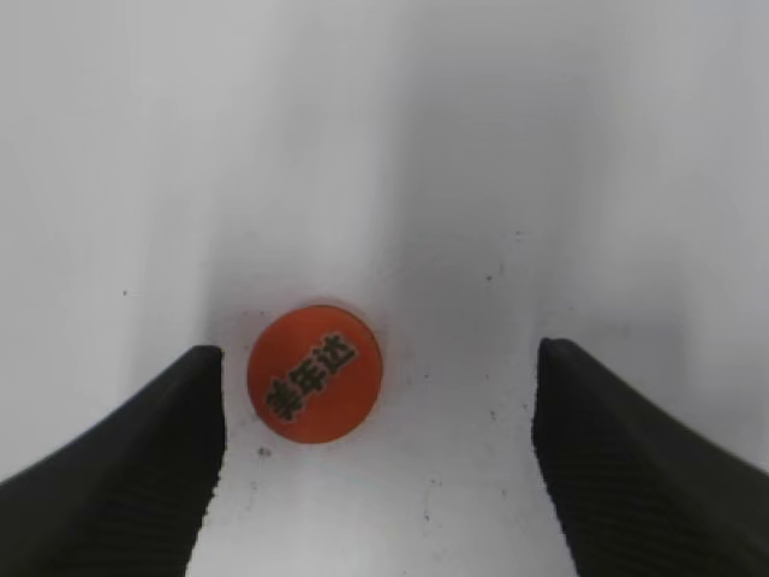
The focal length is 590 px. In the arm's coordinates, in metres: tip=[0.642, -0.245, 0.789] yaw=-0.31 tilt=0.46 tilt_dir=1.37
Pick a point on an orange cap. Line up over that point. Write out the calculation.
Orange cap: pixel (316, 360)
Going straight down, the gripper lands at: (384, 377)
Error right in the picture ≈ -0.015 m
Error up in the picture ≈ 0.004 m
Picture right, in the arm's axes = (cos(yaw), sin(yaw)) = (cos(-0.31), sin(-0.31)) = (0.952, -0.305)
Picture up, in the arm's axes = (-sin(yaw), cos(yaw)) = (0.305, 0.952)
Move = error right × picture right + error up × picture up = -0.015 × (0.952, -0.305) + 0.004 × (0.305, 0.952) = (-0.013, 0.008) m
Target = tip + move = (0.642, -0.245) + (-0.013, 0.008) = (0.629, -0.237) m
Distance to move = √((-0.013)² + 0.008²) = 0.015 m
Lined up already (within 0.02 m)? 0.015 < 0.02, so yes
